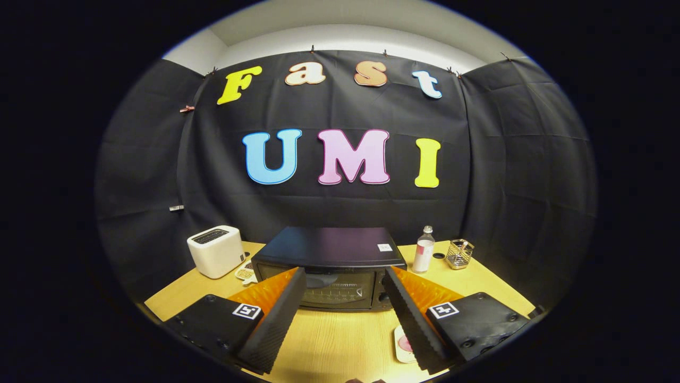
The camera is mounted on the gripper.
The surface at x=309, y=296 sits 0.346 m from the camera.
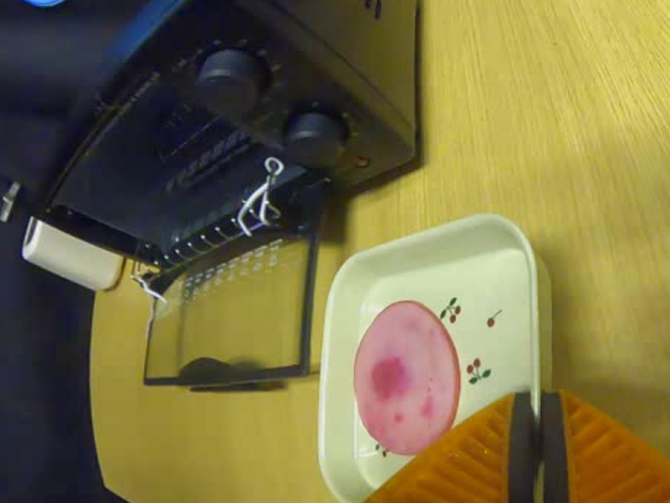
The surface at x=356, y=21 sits 0.269 m from the camera.
